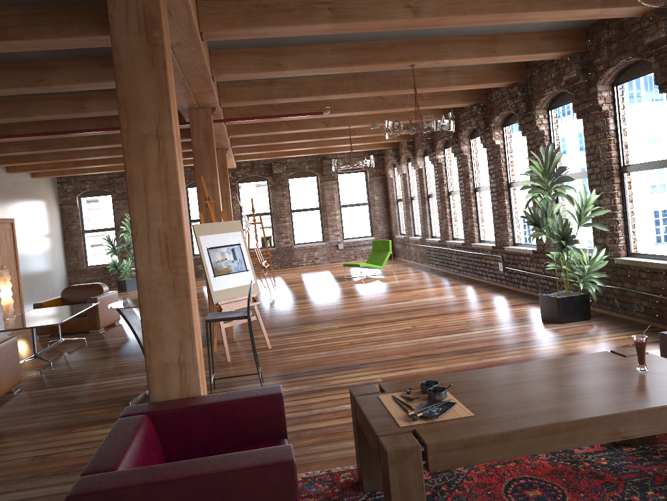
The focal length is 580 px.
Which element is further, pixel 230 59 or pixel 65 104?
pixel 65 104

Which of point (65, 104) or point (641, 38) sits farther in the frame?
point (65, 104)

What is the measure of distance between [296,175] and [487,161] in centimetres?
813

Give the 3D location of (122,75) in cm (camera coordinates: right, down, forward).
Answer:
(-117, -82, 321)

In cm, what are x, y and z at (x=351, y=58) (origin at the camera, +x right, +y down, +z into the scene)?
(20, -182, 637)

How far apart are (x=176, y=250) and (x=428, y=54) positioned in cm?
431

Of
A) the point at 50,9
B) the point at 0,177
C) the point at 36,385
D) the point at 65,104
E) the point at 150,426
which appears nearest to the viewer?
the point at 150,426

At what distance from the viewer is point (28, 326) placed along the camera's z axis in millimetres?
6819

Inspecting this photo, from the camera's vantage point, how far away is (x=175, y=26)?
4.43m

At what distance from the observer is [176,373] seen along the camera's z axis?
3264 millimetres

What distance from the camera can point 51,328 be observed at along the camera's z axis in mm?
9295

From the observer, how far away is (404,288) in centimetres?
1084

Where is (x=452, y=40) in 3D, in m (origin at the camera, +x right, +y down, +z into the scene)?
(1.35, -2.08, 6.53)

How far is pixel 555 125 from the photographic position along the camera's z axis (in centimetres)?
804

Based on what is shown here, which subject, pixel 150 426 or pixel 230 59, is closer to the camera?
pixel 150 426

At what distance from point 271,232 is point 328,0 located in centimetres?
1253

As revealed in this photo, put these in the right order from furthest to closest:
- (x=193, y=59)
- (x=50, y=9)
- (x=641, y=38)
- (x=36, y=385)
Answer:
1. (x=36, y=385)
2. (x=641, y=38)
3. (x=193, y=59)
4. (x=50, y=9)

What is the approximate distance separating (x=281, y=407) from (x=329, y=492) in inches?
21.6

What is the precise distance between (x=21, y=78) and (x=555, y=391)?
5.73 meters

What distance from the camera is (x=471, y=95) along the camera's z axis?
9.63 m

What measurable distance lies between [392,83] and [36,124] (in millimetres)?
5348

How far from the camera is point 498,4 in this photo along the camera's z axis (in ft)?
16.6

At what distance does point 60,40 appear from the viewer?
4616mm
